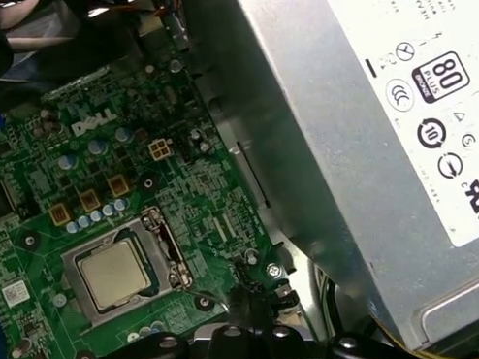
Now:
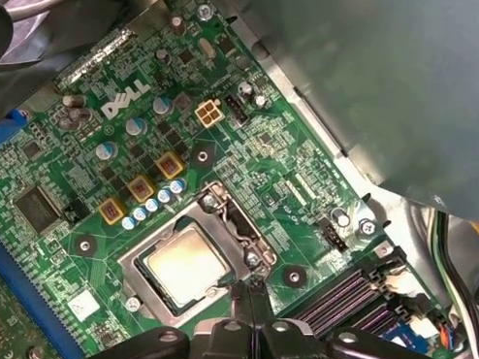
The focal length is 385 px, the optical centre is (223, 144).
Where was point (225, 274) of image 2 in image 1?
[148, 286]
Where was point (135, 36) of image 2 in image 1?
[113, 73]
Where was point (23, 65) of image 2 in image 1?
[14, 83]
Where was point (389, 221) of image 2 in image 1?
[294, 269]
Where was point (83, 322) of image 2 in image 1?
[12, 309]
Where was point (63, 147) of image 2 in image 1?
[31, 152]
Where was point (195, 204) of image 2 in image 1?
[137, 221]
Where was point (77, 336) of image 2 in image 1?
[2, 320]
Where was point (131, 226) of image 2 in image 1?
[74, 231]
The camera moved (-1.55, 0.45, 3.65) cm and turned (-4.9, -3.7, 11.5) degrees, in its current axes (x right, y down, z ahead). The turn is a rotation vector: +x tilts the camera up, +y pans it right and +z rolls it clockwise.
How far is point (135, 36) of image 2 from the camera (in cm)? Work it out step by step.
In image 1: (113, 73)
Lens distortion: small
With the camera's turn undone = (113, 73) rotated by (4.9, 3.7, -11.5) degrees = (123, 61)
Shift in y = 61 - 36 = 25 px
Pixels from centre = 61 - 144 = -83 px
Depth = (focal length · move down - pixels from centre · move ahead) / shift = (385 · 0.45 - (-83) · 3.65) / 25 = (173.25 - (-302.95)) / 25 = 476.2 / 25 = 19.0 cm
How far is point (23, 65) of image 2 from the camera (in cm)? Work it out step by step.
In image 1: (14, 83)
Lens distortion: small
With the camera's turn undone = (14, 83) rotated by (4.9, 3.7, -11.5) degrees = (32, 91)
Shift in y = 91 - 65 = 26 px
Pixels from centre = 91 - 144 = -53 px
Depth = (focal length · move down - pixels from centre · move ahead) / shift = (385 · 0.45 - (-53) · 3.65) / 26 = (173.25 - (-193.45)) / 26 = 366.7 / 26 = 14.1 cm
